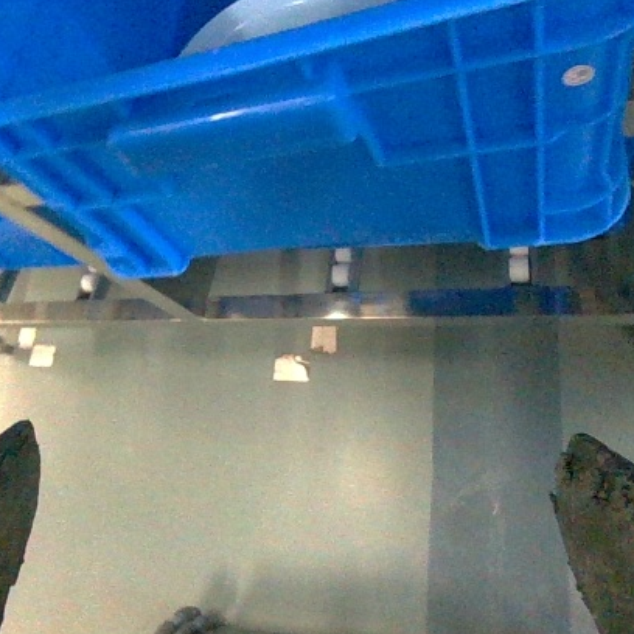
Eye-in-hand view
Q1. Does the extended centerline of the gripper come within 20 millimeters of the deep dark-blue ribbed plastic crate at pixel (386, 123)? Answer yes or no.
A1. no

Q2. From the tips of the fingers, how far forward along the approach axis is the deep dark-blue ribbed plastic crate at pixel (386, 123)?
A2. about 183 millimeters

